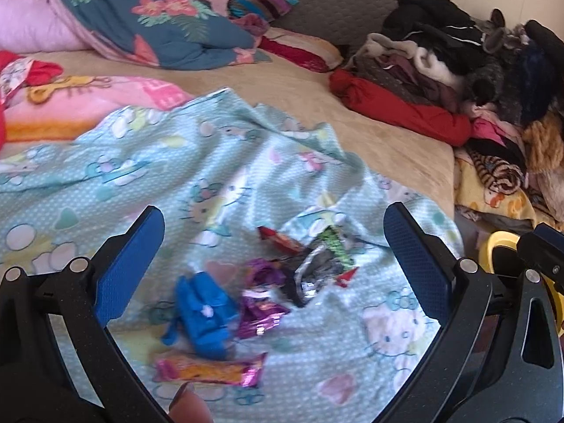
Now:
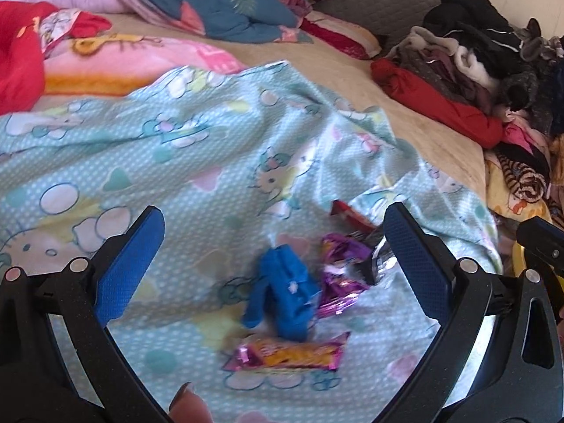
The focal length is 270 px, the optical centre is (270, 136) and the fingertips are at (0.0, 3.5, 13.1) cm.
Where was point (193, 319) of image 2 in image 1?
[121, 336]
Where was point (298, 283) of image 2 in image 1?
[213, 307]
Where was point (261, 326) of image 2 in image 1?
[178, 344]
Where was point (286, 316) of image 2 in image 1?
[191, 336]
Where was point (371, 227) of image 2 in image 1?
[296, 251]
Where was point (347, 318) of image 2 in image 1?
[272, 338]
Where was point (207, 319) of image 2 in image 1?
[133, 337]
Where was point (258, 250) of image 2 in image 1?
[180, 277]
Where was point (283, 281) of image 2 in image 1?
[189, 305]
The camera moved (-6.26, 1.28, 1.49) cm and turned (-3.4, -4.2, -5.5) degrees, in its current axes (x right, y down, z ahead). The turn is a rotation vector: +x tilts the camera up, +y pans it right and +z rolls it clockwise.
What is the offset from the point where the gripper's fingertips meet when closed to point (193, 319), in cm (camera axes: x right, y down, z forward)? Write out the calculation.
Same point in image 1: (121, 336)
Lens distortion: too large to triangulate
Depth by eye ≈ 13.7 cm
Right of the camera ≈ -4.9 cm
Down from the camera ≈ 11.7 cm
Offset = (right, down, depth) − fingertips = (-4.9, 11.7, 13.7) − (0.0, 3.5, 13.1) = (-4.9, 8.2, 0.6) cm
Between the fingers? no
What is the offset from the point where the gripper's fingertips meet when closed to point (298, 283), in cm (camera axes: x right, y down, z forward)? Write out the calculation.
Same point in image 1: (213, 307)
Lens distortion: too large to triangulate
Depth by eye ≈ 16.9 cm
Right of the camera ≈ 2.0 cm
Down from the camera ≈ 10.3 cm
Offset = (right, down, depth) − fingertips = (2.0, 10.3, 16.9) − (0.0, 3.5, 13.1) = (2.0, 6.8, 3.8) cm
Between the fingers? no
